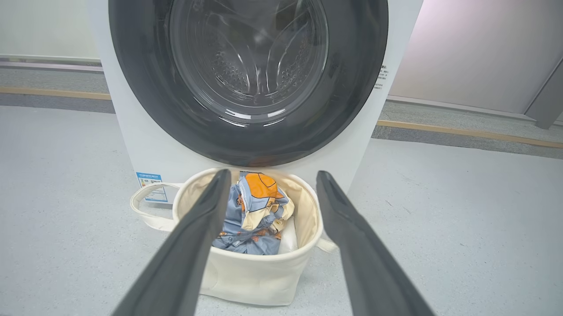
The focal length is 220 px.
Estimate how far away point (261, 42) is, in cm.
44.2
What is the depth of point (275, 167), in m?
0.588
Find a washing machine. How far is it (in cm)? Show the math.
Position in the image: (249, 79)
Opposite edges: (111, 95), (386, 95)
Apparent span = 386 - 111 = 275 px
Actual span ≈ 60.9 cm
Depth = focal length * actual span / apparent span = 220 * 60.9 / 275 = 48.7 cm
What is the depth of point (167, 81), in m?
0.438
